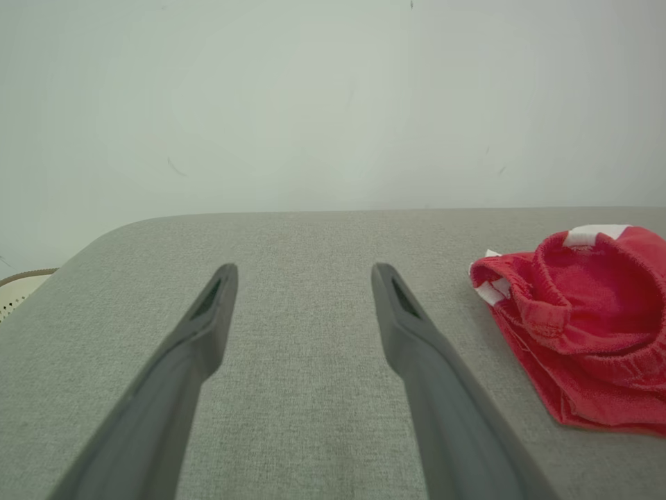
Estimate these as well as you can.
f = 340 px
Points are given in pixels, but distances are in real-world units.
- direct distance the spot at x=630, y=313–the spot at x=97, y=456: 28.2 centimetres
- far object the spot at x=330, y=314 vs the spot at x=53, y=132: the spot at x=53, y=132
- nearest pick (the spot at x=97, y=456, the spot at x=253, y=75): the spot at x=97, y=456
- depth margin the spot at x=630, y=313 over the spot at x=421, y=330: 13.7 centimetres
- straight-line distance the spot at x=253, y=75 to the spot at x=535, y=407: 52.6 centimetres
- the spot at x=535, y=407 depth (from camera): 20.5 centimetres
